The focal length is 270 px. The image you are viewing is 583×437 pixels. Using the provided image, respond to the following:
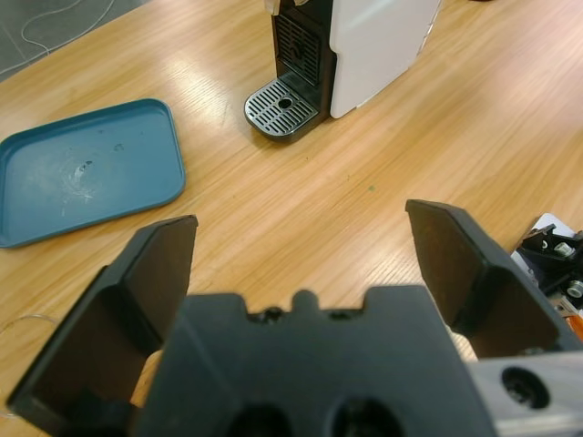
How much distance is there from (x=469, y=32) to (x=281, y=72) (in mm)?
353

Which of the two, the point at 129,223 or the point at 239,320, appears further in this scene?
the point at 129,223

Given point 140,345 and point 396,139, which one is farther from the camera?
point 396,139

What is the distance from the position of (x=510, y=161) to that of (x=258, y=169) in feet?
1.106

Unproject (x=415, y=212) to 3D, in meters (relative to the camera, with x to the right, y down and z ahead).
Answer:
(0.048, -0.010, 0.111)

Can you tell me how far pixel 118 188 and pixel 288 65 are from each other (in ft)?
0.853

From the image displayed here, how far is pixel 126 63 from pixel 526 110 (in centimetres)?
60.9

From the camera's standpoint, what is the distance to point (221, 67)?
414 mm

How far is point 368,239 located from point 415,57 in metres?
0.300

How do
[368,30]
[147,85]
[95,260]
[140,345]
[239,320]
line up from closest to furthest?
[239,320] < [140,345] < [368,30] < [95,260] < [147,85]

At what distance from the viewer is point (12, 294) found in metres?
0.292

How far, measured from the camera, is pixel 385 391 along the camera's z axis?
0.042 metres

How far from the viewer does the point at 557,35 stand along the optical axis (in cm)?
45.6

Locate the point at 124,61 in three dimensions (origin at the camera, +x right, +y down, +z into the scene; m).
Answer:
(-0.270, -0.272, 0.416)

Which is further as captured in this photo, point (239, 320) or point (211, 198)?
point (211, 198)

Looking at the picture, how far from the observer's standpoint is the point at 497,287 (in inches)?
2.83

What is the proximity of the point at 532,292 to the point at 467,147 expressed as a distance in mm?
376

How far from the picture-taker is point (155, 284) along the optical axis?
8.5 cm

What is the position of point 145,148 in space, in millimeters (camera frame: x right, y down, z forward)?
(-202, -116, 359)

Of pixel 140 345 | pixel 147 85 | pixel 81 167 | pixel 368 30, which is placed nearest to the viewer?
pixel 140 345

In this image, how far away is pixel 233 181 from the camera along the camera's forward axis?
34.5 cm

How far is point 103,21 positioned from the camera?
1.611m

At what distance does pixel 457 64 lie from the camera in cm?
42.3
